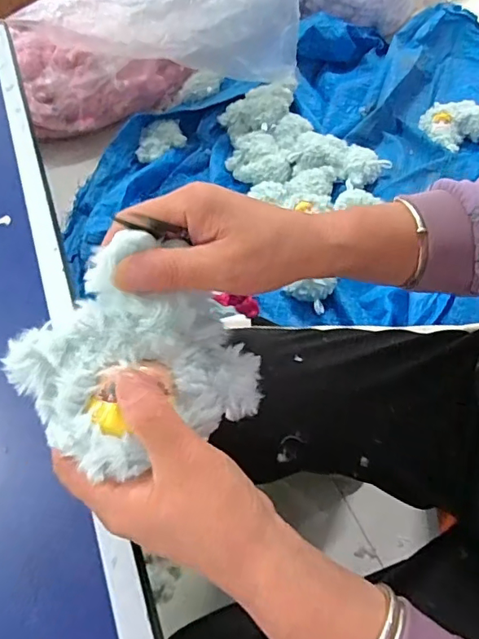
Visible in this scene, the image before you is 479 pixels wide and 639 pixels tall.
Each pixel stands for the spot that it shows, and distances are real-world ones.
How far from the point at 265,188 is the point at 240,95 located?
291mm

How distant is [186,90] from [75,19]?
0.984 feet

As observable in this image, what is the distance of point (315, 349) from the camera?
451 mm

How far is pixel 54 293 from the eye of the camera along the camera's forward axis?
17.79 inches

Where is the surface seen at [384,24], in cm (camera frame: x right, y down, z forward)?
(40.6, -83.2, 128.6)

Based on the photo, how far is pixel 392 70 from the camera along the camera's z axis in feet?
3.704

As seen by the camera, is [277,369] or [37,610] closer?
[37,610]

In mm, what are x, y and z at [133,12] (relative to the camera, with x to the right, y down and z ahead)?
(-235, -678, 1068)

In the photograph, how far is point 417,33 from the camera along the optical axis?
1.164m

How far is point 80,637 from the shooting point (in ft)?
1.095

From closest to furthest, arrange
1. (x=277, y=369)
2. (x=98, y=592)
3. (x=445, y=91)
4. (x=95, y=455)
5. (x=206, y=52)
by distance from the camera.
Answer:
1. (x=95, y=455)
2. (x=98, y=592)
3. (x=277, y=369)
4. (x=206, y=52)
5. (x=445, y=91)

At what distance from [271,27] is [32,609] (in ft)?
3.723

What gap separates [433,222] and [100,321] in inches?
9.19

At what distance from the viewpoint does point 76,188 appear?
1.184m

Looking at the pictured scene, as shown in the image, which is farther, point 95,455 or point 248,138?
point 248,138

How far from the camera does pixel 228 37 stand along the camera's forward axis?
3.516ft

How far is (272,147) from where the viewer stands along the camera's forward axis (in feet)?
3.612

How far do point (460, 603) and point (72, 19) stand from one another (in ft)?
4.172

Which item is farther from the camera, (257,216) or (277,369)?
(277,369)

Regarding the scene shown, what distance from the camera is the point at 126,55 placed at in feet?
3.685

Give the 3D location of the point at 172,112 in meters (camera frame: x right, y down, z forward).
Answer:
(-0.170, -0.529, 1.254)

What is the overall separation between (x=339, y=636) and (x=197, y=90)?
1256 mm

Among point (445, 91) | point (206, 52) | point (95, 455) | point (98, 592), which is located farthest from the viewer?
point (445, 91)
